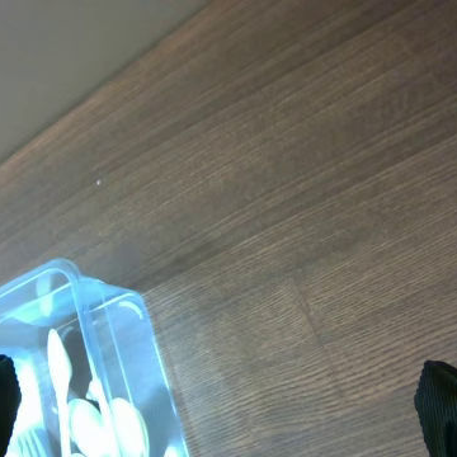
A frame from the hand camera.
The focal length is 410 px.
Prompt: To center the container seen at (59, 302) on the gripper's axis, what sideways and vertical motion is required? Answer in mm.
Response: 142 millimetres left, 141 millimetres down

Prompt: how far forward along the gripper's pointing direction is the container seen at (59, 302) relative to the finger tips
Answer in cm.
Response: About 23.1 centimetres

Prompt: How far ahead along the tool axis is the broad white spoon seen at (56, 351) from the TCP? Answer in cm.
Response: About 22.7 centimetres

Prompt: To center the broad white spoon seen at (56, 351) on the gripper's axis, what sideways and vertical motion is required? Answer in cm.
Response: 15.2 centimetres left, 19.3 centimetres down

